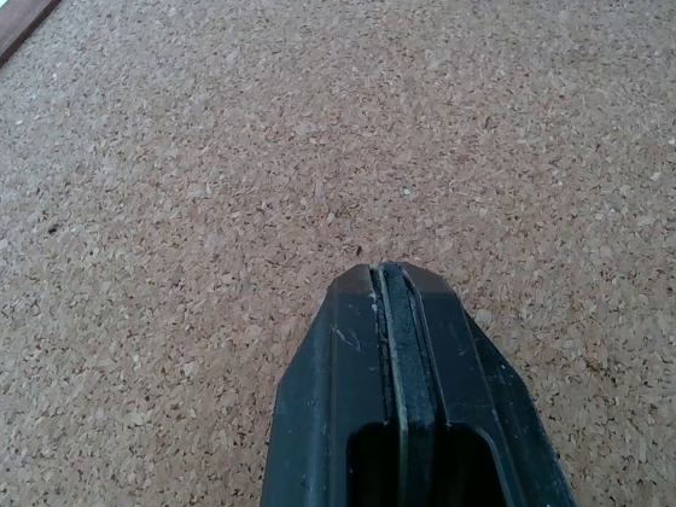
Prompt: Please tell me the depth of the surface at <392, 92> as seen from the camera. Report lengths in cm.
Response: 13 cm

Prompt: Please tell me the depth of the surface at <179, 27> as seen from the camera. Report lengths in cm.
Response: 16 cm

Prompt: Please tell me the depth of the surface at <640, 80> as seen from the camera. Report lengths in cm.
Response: 13 cm

